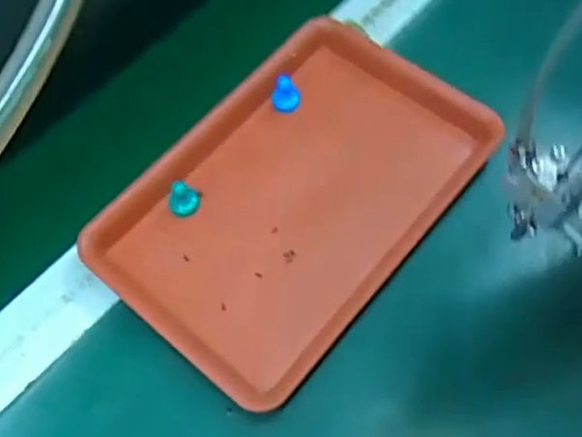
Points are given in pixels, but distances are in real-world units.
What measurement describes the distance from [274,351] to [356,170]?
125 millimetres

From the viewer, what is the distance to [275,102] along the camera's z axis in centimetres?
43.7

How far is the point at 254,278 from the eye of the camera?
38.7 cm

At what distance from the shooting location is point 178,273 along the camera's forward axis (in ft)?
1.280

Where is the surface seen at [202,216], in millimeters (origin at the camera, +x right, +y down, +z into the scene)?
(-56, -2, 404)

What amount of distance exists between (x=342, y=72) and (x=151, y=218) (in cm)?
16.4

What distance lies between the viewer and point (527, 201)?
29.0cm

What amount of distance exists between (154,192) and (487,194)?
0.205 m

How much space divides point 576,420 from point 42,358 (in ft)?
0.997

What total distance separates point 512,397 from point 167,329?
197 millimetres

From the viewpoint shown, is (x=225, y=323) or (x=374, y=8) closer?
(x=225, y=323)

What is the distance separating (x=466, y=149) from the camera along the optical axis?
0.414m

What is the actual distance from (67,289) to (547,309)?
288mm

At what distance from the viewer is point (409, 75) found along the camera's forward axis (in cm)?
43.2

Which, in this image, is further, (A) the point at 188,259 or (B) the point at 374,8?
(B) the point at 374,8

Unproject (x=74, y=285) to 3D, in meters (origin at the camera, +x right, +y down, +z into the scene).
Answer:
(-0.131, 0.041, 0.390)

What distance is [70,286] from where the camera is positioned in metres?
0.390

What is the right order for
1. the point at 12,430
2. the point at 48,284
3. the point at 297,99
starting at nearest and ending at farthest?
the point at 12,430 → the point at 48,284 → the point at 297,99

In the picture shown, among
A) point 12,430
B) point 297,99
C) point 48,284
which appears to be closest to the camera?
point 12,430

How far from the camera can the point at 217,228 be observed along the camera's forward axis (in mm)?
401

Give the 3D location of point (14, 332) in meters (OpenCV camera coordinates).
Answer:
(-0.163, 0.067, 0.381)

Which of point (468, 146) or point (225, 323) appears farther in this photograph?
point (468, 146)

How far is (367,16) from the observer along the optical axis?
1.573 feet
